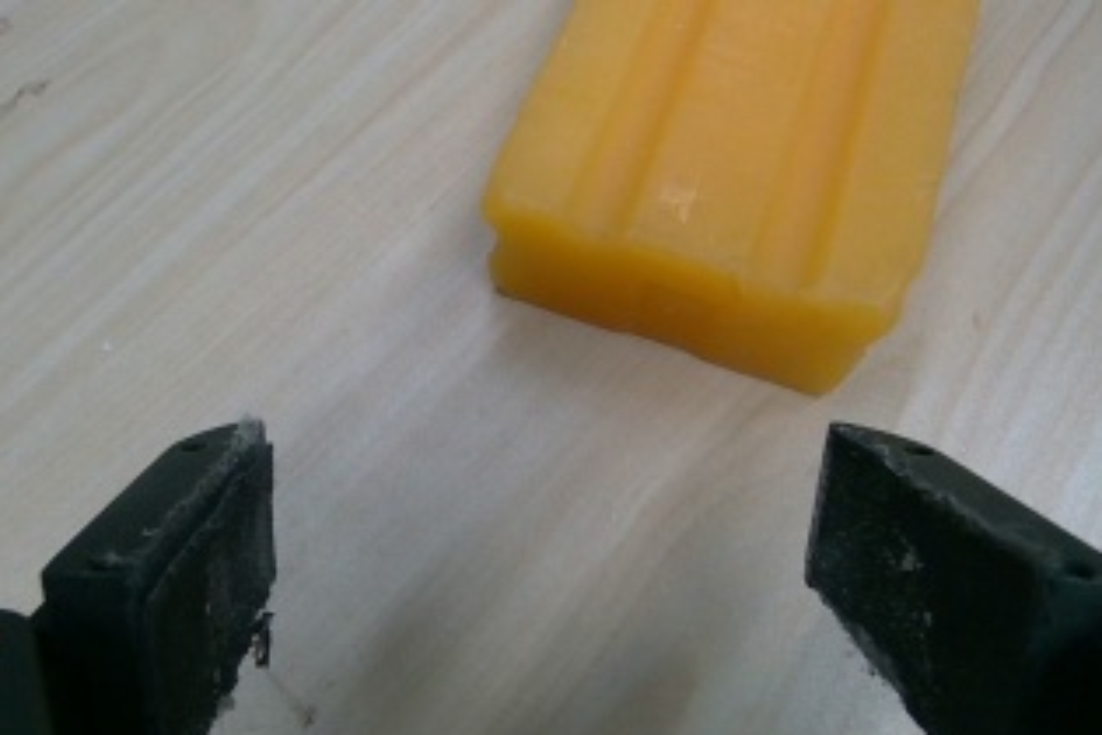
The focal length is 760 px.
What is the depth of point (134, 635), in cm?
6.4
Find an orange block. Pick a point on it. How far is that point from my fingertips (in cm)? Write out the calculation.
Where the fingertips would meet: pixel (540, 470), depth ≈ 11.4 cm
Orange block: pixel (732, 166), depth ≈ 12.6 cm
Forward = object depth − fingertip depth = 12.6 − 11.4 = 1.2 cm
Right of the fingertips ≈ 3.3 cm
Down from the fingertips ≈ -5.0 cm
Straight-line distance = √(forward² + right² + down²) = √(1.2² + 3.3² + (-5.0)²) = 6.1 cm
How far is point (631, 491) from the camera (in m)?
0.138
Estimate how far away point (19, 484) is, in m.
0.146
